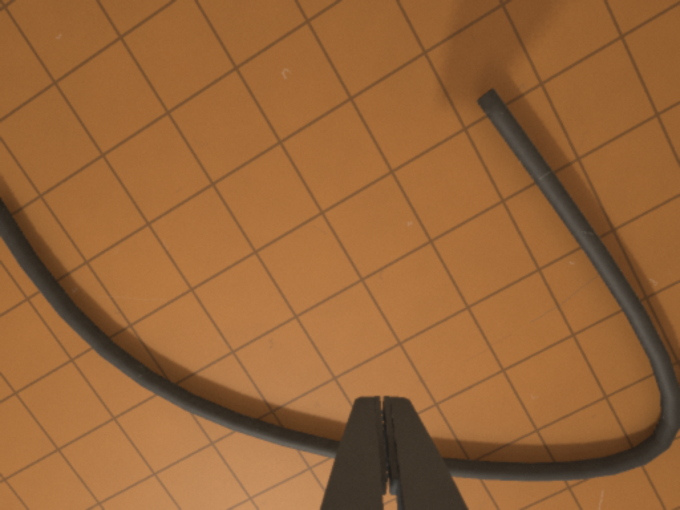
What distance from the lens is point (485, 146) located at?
0.493ft

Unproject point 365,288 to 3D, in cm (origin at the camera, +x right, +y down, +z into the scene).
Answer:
(0.9, 1.2, 16.1)

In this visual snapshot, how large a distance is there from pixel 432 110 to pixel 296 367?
0.326 ft

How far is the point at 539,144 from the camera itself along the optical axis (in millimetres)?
149

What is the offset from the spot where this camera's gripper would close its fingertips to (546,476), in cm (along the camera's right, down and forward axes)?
(6.3, 4.2, 5.0)

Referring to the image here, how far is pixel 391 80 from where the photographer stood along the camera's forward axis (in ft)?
0.483

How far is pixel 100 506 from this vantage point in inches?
7.16

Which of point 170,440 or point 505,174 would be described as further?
point 170,440

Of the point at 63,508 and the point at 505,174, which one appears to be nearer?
the point at 505,174

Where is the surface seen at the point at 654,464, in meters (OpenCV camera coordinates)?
(0.115, 0.076, 0.169)

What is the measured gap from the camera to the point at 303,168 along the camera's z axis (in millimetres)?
154

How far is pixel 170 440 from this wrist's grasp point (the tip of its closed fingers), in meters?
0.101

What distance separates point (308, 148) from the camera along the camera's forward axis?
15.2 cm

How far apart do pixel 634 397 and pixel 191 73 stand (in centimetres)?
18.8

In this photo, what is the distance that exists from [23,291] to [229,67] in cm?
10.8

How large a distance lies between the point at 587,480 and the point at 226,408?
13.6cm

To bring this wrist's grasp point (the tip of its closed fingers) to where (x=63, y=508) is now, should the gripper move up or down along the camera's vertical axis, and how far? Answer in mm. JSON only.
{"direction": "down", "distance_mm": 63}

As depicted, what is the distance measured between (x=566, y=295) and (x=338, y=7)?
12.0 centimetres

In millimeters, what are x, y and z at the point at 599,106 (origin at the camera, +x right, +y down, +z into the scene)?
(82, -47, 146)

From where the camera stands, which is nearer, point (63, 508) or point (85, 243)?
point (85, 243)

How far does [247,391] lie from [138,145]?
0.307ft

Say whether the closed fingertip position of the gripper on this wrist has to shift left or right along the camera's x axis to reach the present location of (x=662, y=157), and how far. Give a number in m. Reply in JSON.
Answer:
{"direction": "right", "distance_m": 0.093}

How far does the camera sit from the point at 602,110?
0.147 meters

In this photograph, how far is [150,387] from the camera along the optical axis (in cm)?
16.4

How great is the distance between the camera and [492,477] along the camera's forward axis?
166 mm
